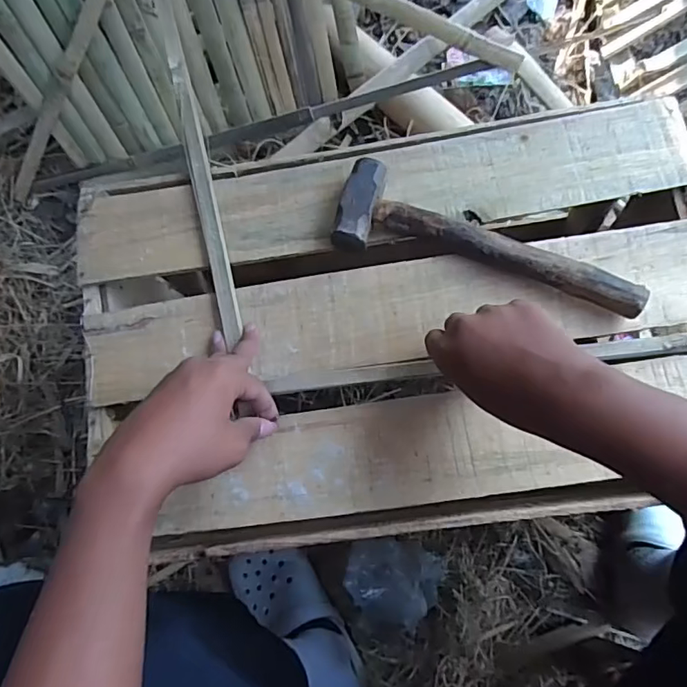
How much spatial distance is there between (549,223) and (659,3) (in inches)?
14.58

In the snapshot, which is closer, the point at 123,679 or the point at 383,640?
the point at 123,679

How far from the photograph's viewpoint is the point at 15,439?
792mm

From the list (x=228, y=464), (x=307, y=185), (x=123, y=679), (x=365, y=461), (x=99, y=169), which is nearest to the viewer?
(x=123, y=679)

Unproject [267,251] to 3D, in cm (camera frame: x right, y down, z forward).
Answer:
(-7.3, -8.9, 49.4)

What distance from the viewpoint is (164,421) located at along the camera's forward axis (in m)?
0.345

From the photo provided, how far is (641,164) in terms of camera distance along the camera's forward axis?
18.41 inches

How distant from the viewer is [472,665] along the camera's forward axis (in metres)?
0.642

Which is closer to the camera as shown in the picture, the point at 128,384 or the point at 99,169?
the point at 128,384

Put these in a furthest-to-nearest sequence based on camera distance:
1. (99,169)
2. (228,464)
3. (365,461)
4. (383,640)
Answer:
(99,169), (383,640), (365,461), (228,464)

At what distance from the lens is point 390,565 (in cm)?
65.0

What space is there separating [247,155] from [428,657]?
2.609 feet

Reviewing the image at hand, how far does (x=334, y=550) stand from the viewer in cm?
73.6

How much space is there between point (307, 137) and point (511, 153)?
1.223 feet

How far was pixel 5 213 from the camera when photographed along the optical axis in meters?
0.850

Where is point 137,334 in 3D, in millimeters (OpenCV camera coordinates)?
(-198, -8, 493)

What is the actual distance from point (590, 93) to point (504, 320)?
2.186 ft

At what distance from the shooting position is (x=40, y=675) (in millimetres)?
287

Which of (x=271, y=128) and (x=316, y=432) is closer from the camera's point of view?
(x=316, y=432)

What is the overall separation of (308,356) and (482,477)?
0.603 feet

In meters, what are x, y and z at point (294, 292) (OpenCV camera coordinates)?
(-0.046, -0.047, 0.480)

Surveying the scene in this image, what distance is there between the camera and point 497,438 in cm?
43.9

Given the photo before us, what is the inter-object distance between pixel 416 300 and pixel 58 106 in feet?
2.037
